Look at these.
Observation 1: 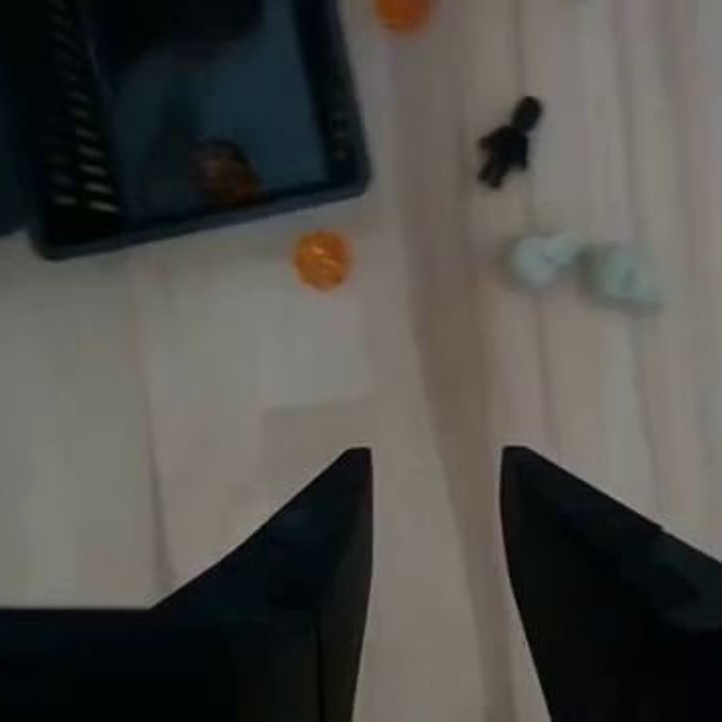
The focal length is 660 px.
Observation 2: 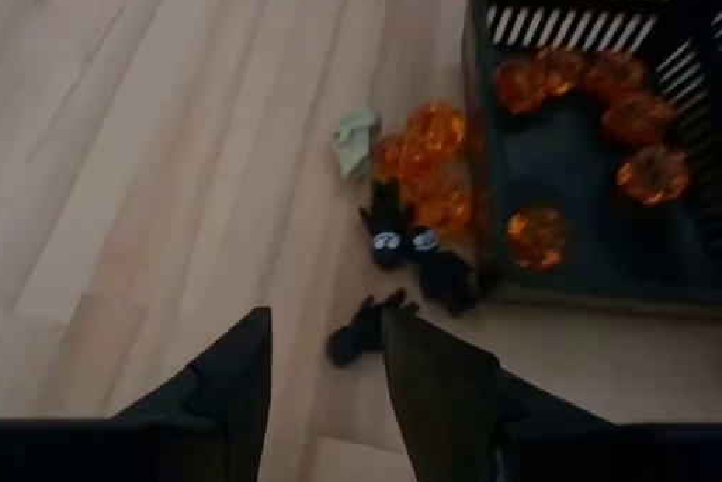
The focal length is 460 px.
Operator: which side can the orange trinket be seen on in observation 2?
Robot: Right
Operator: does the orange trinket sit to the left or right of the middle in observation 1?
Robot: Left
